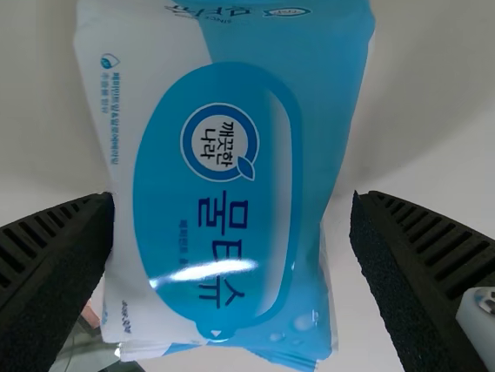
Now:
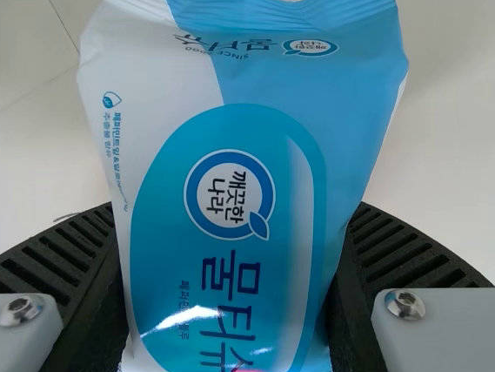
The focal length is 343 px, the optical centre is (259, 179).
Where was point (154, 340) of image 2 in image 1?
moved
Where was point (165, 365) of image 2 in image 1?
moved
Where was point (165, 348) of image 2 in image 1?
moved
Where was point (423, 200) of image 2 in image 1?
[398, 149]
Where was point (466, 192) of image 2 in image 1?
[449, 134]
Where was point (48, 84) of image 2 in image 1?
out of view
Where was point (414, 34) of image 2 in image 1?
out of view
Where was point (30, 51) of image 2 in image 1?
out of view
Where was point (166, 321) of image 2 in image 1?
moved
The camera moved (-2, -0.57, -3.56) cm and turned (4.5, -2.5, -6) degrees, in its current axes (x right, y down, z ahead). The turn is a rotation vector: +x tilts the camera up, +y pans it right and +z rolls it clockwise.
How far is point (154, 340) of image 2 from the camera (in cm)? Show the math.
Match in image 1: it moved, so can't triangulate
Depth by eye ≈ 8.2 cm
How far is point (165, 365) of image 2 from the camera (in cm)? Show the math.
Match in image 1: it moved, so can't triangulate
Depth by eye ≈ 8.3 cm
